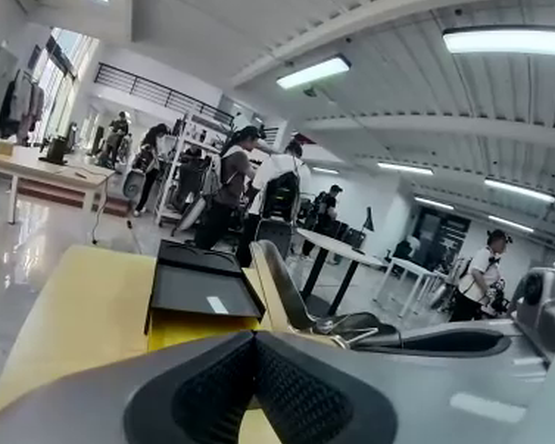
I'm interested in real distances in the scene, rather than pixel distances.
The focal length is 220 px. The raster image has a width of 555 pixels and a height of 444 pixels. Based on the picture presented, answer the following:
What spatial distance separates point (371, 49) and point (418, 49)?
1528 millimetres

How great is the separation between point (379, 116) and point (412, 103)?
212.1 cm

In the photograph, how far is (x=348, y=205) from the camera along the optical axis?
15.12 meters

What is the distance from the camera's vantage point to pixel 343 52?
666.6 centimetres

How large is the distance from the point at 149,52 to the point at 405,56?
1026.2cm

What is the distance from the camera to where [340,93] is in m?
9.37

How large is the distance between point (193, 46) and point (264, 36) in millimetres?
3368

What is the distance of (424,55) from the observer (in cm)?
538.0

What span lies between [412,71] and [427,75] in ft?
1.78

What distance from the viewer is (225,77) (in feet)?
32.59

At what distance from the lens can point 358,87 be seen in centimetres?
851.2

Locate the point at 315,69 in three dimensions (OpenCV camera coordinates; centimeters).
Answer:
(137.1, -523.0, 680.7)

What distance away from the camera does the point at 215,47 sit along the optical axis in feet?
25.18

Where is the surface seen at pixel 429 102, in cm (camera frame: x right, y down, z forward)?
(624.3, -491.4, 763.6)

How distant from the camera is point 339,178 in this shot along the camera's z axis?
15085mm

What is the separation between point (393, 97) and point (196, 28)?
8.38 m

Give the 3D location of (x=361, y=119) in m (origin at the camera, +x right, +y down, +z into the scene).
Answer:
(4.403, -5.332, 10.792)

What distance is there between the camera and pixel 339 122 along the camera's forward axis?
11522 millimetres
